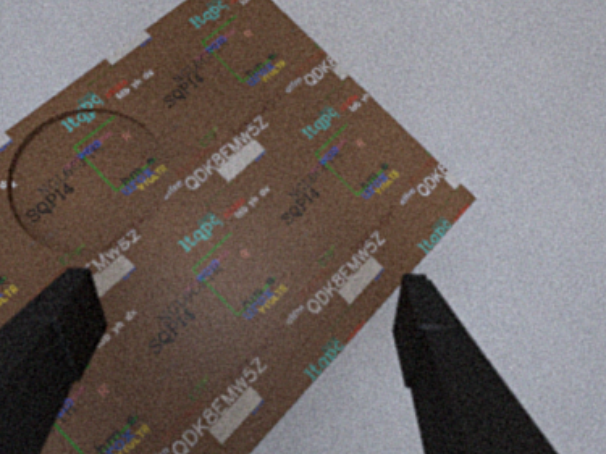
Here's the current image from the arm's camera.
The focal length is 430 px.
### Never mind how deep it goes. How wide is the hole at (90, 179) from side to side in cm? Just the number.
4.7

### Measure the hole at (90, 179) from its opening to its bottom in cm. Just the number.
0.3

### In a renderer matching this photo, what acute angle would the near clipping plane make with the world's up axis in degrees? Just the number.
76

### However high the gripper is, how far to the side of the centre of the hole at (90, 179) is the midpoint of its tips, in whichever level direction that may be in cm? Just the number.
6.1

